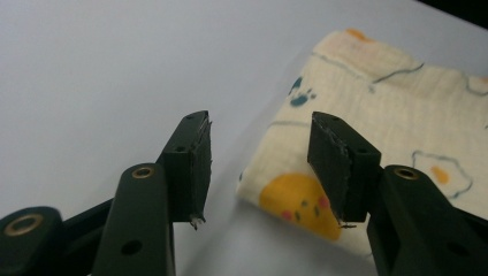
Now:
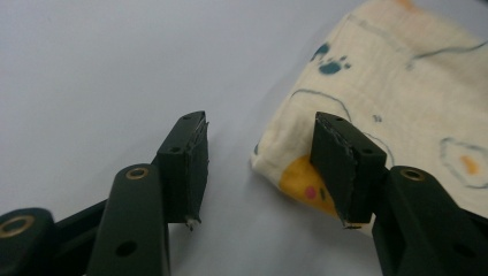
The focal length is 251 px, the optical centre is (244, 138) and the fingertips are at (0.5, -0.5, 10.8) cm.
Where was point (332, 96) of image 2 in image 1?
[301, 124]
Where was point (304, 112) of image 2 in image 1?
[278, 140]
